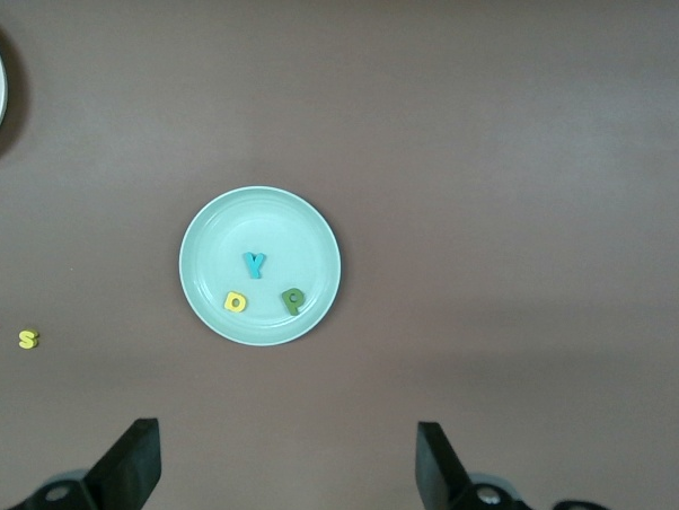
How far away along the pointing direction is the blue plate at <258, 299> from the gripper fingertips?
40.4 cm
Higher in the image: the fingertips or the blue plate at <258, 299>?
the blue plate at <258, 299>
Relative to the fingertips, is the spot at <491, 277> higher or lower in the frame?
higher
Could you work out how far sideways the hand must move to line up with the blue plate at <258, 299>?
6.6 cm left
